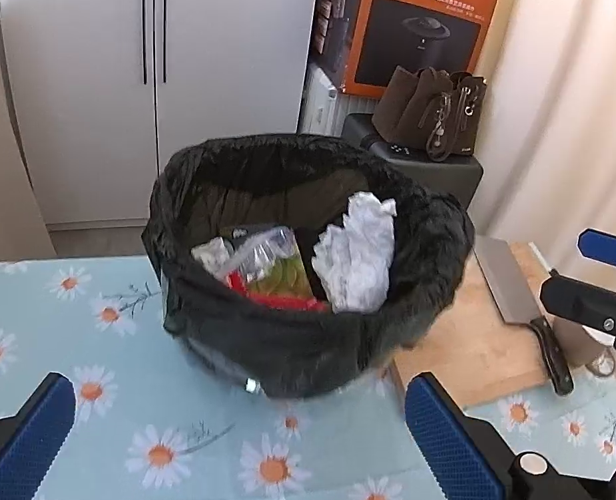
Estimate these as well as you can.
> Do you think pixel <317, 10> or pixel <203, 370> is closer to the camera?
Pixel <203, 370>
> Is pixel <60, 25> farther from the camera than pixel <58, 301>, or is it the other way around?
Pixel <60, 25>
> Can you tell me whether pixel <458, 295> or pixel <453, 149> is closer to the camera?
Pixel <458, 295>
